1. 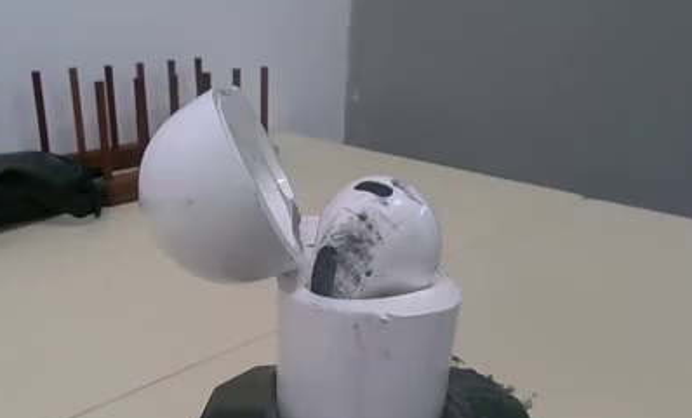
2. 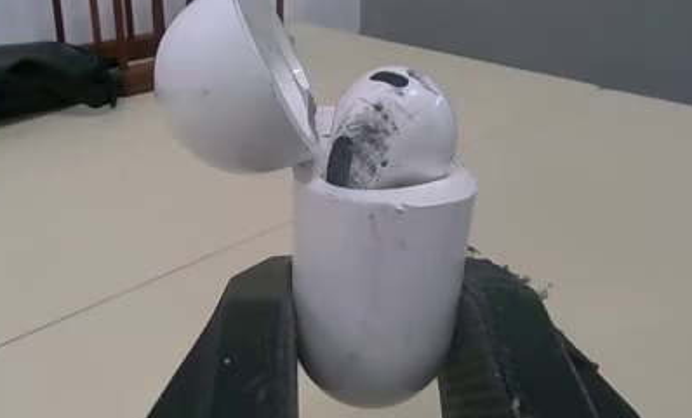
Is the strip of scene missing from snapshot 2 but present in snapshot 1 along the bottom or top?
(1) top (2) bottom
1
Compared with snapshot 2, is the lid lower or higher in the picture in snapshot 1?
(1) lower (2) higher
1
